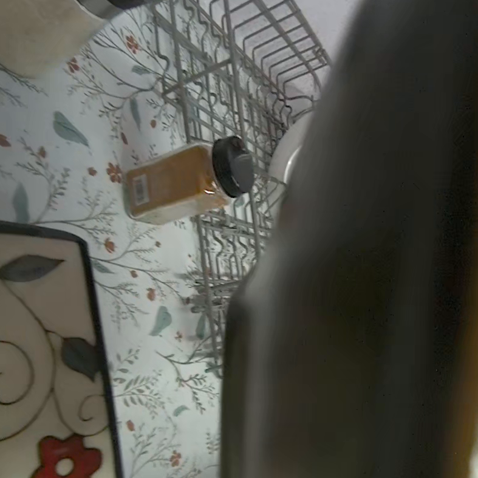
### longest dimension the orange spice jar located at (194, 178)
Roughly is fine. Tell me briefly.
About 4 inches, I think.

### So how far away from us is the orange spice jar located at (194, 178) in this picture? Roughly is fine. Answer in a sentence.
The depth is 12 inches.

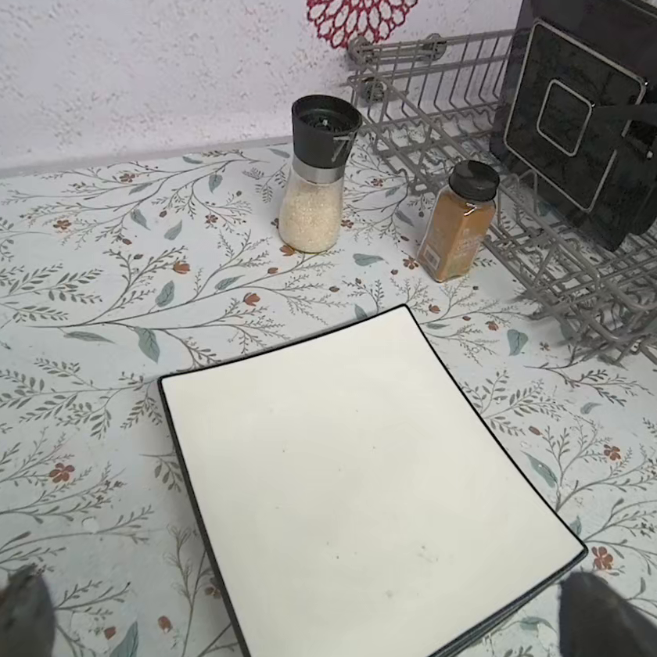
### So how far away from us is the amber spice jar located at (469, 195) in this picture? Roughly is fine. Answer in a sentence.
The depth is 18 inches.

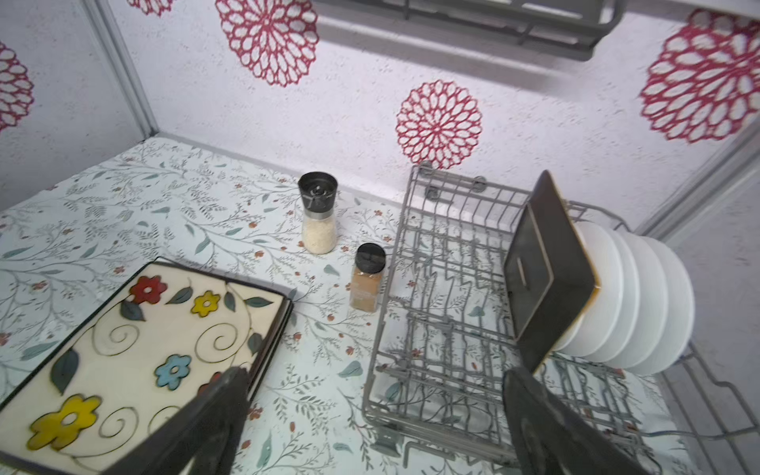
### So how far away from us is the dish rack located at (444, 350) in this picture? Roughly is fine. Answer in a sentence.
The depth is 15 inches.

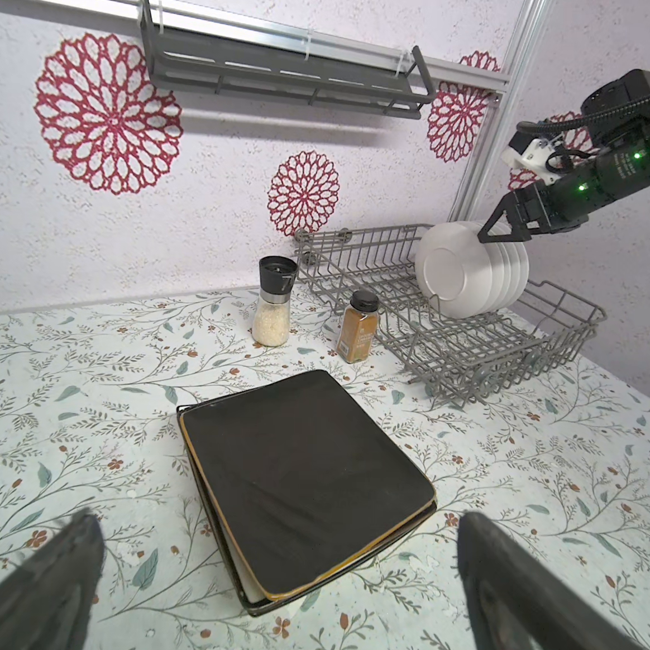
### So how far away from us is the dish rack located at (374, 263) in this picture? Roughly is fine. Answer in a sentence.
The depth is 37 inches.

